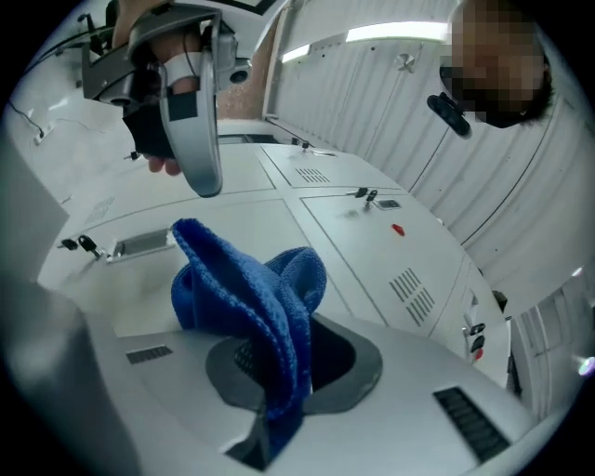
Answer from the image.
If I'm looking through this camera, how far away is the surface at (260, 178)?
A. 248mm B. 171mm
A
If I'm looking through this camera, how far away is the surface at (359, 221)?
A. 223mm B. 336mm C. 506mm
A
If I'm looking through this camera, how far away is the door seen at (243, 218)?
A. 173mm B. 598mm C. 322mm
A
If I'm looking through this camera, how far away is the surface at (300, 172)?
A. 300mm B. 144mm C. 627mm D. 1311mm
A
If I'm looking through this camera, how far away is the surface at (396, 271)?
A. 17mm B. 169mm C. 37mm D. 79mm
B
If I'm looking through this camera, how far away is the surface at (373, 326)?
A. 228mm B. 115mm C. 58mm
B
